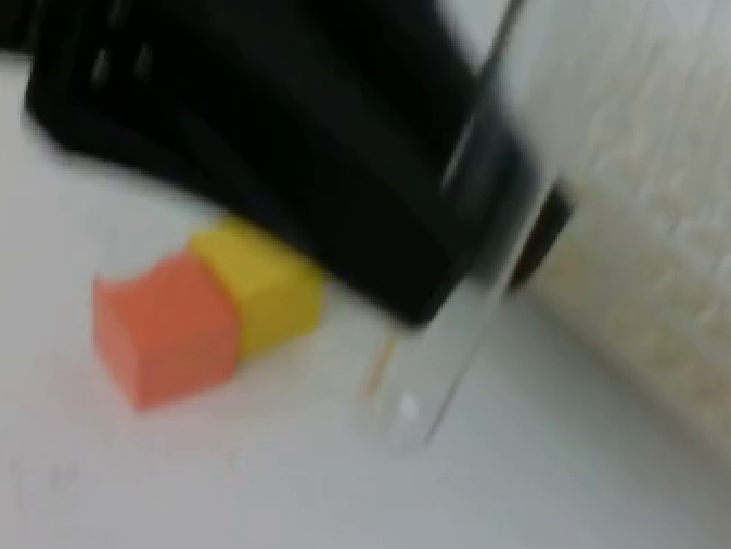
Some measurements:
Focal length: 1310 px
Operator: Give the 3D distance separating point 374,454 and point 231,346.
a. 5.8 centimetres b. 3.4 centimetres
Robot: a
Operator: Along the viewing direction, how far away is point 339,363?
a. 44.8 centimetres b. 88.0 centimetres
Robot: a
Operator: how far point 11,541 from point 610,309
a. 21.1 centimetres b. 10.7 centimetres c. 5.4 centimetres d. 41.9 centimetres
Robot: a
